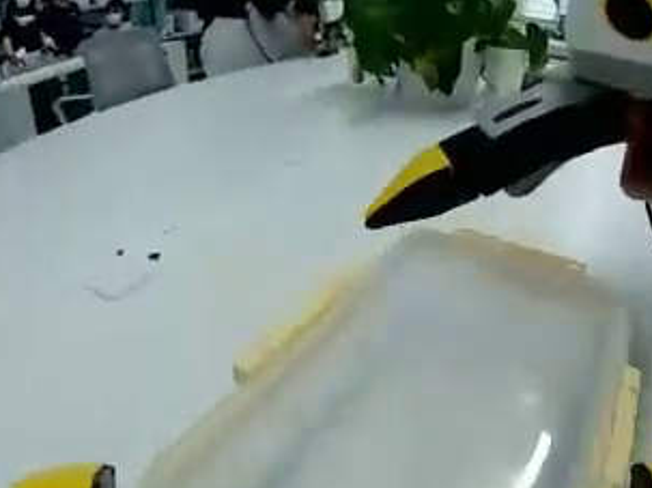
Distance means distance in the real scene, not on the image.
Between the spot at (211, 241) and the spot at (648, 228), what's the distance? 38.8 centimetres.
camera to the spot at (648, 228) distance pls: 34.8 centimetres.
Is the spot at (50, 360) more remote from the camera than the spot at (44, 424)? Yep.
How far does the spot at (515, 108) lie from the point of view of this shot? 20.2 centimetres.
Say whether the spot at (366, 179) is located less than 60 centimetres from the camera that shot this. Yep.
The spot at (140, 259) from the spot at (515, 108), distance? 27.7 centimetres.
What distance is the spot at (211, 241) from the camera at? 34.7 centimetres.
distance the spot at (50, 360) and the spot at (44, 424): 5.1 centimetres.
